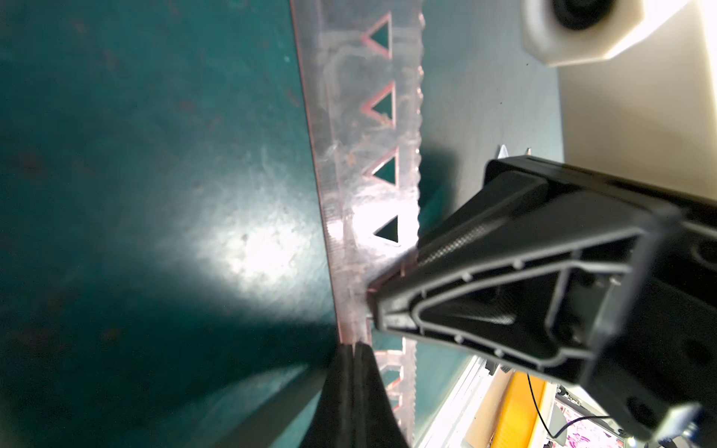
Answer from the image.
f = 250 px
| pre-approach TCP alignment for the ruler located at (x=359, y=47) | Right: 0.1 cm, up: 9.5 cm. |
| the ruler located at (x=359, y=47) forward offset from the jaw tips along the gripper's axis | 1.0 cm. |
